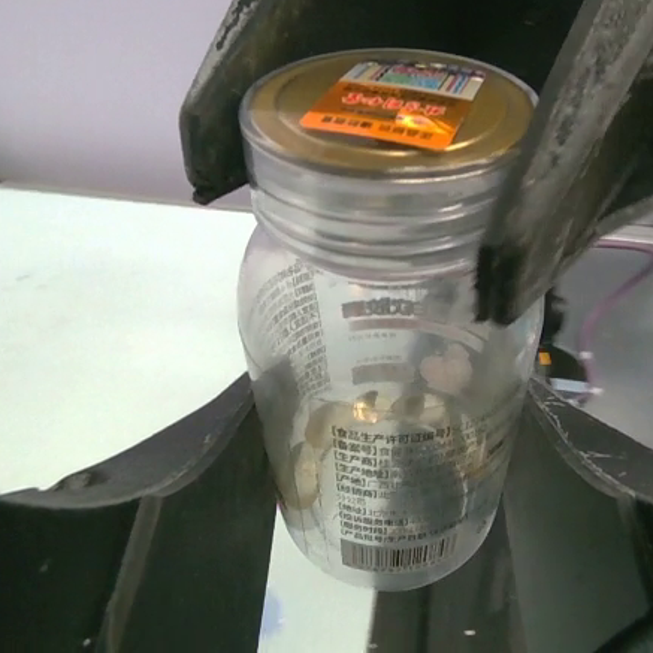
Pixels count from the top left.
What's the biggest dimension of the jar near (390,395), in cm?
10.1
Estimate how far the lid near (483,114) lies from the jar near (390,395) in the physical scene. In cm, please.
4.3
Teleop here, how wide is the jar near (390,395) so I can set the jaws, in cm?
5.0
